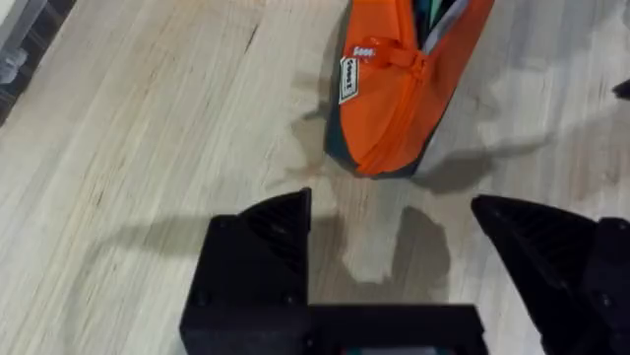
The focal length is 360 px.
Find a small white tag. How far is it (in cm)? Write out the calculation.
Location: (348, 83)
Endpoints: (348, 58), (348, 99)
Apparent span = 99 − 58 = 41 px
Real span ≈ 3.1 cm
Depth = focal length × real span ÷ apparent span = 360 × 3.1 ÷ 41 = 27.2 cm
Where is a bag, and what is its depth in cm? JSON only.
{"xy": [392, 90], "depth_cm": 22.6}
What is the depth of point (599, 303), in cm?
13.1
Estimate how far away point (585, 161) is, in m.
0.338
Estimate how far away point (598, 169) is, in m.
0.338
